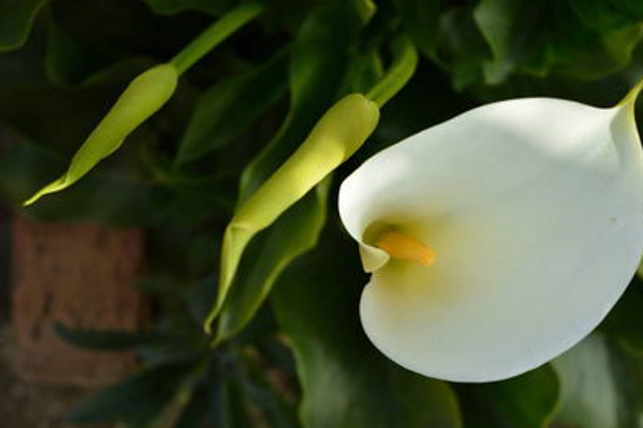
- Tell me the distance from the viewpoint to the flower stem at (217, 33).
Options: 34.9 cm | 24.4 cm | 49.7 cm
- 49.7 cm
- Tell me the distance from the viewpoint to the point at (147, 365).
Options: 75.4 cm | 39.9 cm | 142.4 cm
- 75.4 cm
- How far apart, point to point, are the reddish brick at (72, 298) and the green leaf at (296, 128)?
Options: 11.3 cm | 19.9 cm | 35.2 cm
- 35.2 cm
